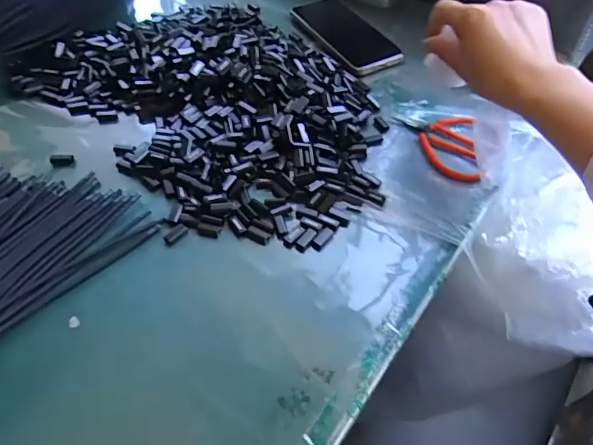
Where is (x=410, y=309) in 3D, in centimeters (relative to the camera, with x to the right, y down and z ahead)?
(9.0, 6.7, 35.3)

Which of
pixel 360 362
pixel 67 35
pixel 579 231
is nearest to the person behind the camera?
pixel 360 362

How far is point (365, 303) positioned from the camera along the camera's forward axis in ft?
1.17

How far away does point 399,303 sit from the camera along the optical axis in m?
0.35

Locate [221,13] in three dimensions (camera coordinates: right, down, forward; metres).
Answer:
(-0.094, -0.265, 0.583)

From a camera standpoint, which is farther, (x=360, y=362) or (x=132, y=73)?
(x=132, y=73)

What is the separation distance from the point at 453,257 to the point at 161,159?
281mm

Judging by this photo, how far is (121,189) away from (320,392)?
253 millimetres

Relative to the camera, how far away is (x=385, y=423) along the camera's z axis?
797mm

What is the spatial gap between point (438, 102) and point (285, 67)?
0.574 ft

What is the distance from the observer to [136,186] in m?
0.43

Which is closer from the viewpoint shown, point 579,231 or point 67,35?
point 579,231

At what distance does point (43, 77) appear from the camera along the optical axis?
1.712 feet

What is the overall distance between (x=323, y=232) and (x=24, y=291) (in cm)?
23.3

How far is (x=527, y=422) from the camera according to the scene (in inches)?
35.49

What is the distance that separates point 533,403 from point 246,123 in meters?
0.84

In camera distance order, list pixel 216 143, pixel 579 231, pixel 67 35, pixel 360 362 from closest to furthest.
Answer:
pixel 360 362
pixel 579 231
pixel 216 143
pixel 67 35

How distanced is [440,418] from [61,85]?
0.79 metres

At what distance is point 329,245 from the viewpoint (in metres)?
0.39

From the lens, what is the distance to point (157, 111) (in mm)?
488

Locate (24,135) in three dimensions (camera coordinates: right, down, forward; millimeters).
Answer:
(-269, -86, 475)

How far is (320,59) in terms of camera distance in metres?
0.53

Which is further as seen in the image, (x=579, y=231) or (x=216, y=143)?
(x=216, y=143)
